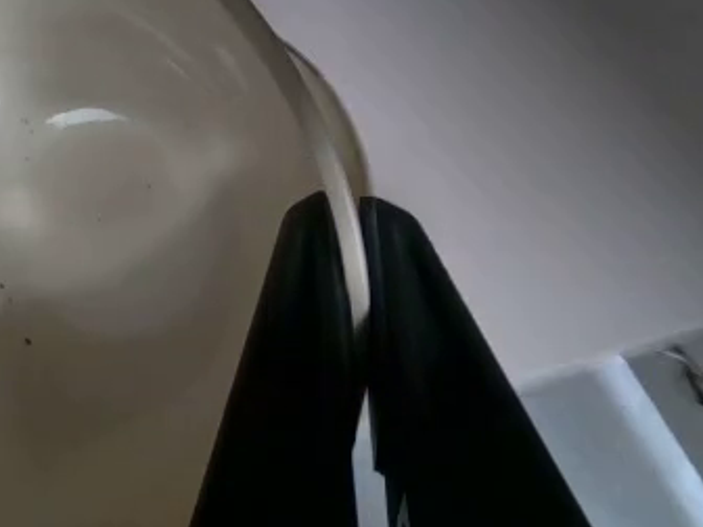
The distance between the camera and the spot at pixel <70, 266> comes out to 18cm.
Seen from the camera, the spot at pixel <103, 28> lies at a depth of 16cm.
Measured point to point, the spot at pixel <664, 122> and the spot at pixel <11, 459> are 21cm apart.
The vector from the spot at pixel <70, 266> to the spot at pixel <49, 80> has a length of 5cm.
